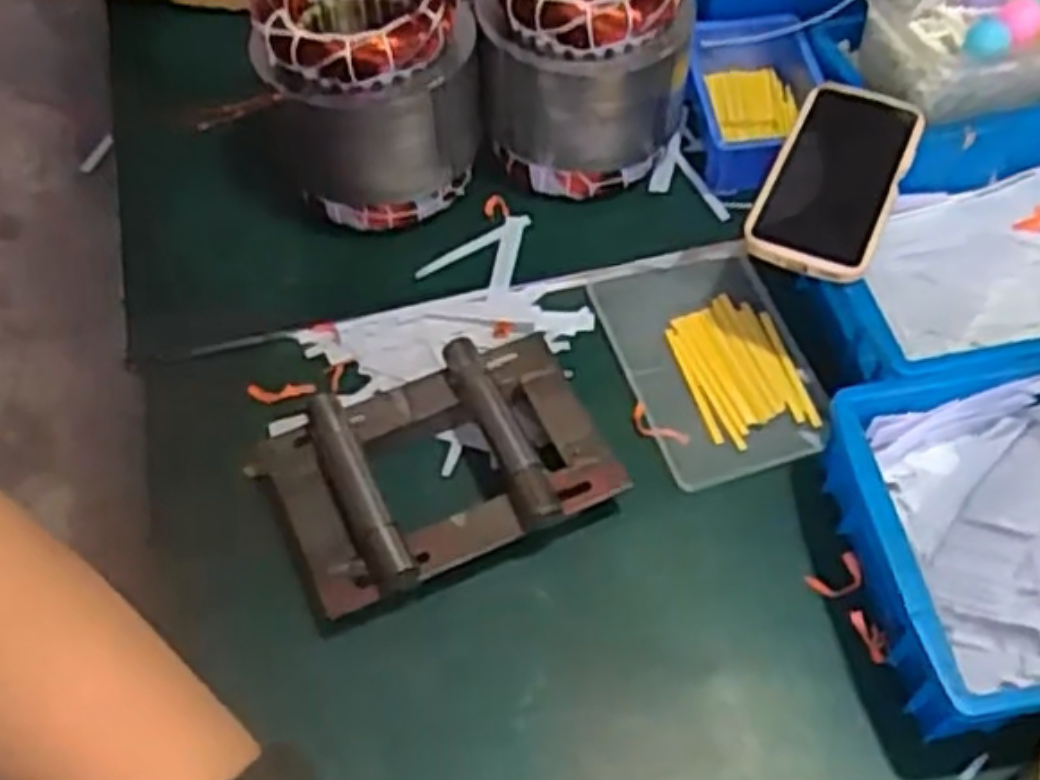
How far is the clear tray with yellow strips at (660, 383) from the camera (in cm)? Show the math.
Edge pixels: (661, 260), (749, 476)
Physical size: about 16.0 cm
Size in the image = sqrt((749 - 661)^2 + (476 - 260)^2) = 233 px
Focal length: about 1110 px
Depth = focal length * physical size / size in the image = 1110 * 16.0 / 233 = 76.2 cm
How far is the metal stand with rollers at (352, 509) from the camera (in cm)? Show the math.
Edge pixels: (284, 528), (579, 400)
Physical size: about 20.2 cm
Size in the image = sqrt((579 - 284)^2 + (528 - 400)^2) = 322 px
Depth = focal length * physical size / size in the image = 1110 * 20.2 / 322 = 69.6 cm
